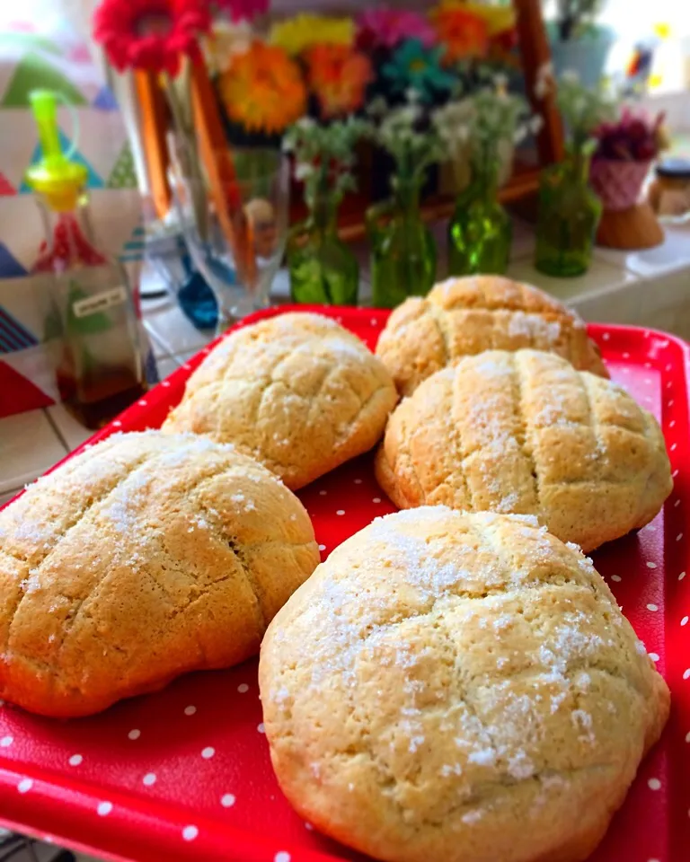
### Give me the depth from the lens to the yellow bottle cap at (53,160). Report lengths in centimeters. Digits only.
73.5

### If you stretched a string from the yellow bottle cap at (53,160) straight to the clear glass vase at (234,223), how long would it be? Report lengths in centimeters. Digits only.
13.0

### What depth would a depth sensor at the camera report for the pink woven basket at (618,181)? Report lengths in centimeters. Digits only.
95.4

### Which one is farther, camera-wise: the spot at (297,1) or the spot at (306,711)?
spot at (297,1)

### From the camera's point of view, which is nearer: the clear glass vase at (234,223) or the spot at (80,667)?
spot at (80,667)

